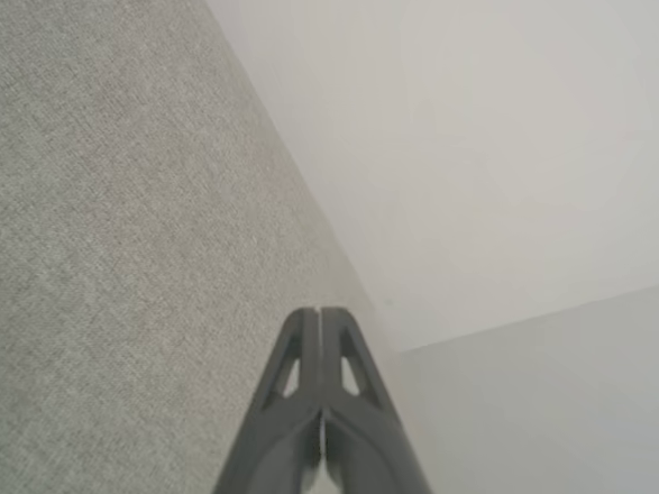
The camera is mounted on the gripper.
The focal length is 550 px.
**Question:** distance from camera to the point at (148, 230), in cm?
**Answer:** Maybe 23 cm.

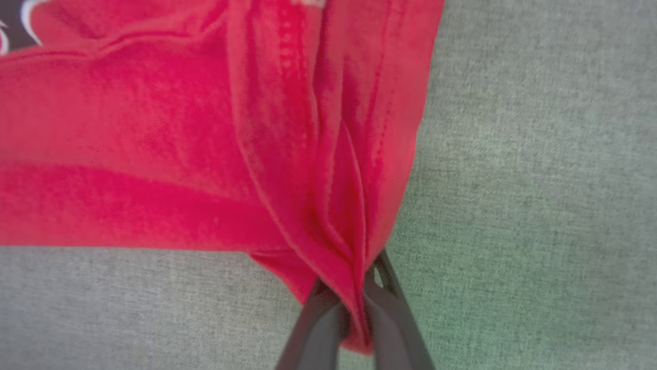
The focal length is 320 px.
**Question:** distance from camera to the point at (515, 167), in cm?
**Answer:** Maybe 10 cm.

